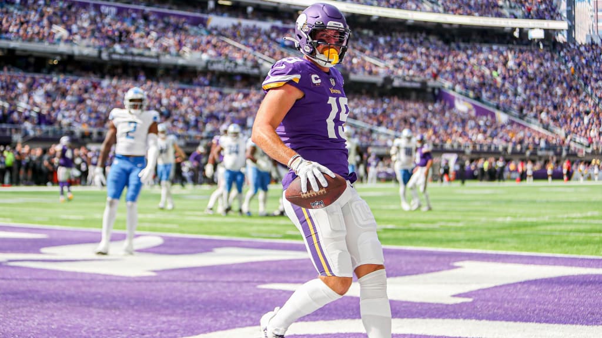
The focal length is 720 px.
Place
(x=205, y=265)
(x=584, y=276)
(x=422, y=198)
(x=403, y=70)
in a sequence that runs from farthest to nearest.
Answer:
(x=403, y=70) > (x=422, y=198) > (x=205, y=265) > (x=584, y=276)

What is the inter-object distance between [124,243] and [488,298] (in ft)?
17.0

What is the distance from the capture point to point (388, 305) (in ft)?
11.2

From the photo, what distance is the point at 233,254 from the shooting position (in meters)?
8.47

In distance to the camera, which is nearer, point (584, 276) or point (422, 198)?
point (584, 276)

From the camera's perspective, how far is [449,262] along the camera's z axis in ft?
25.1

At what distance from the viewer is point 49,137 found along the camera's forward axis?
3250cm

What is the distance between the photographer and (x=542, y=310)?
5020 millimetres

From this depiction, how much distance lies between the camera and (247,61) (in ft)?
152

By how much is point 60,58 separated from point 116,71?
3.68m

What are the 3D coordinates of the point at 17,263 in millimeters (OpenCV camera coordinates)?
(-3048, 1022, 7711)

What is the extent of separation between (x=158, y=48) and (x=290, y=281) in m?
39.8

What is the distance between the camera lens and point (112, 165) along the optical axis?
8.45m

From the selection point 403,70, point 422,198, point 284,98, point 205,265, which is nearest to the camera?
point 284,98

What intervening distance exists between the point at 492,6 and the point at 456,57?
839 inches

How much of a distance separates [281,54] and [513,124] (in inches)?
1305

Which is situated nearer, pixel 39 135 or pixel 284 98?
pixel 284 98

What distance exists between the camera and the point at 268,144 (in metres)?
3.41

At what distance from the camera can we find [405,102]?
48562 millimetres

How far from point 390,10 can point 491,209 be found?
2010cm

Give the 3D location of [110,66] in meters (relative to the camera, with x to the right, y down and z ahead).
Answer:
(-11.83, -6.42, 44.53)

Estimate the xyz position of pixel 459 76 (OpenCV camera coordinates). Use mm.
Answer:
(7032, -4110, 31781)

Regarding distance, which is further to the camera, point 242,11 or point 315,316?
point 242,11
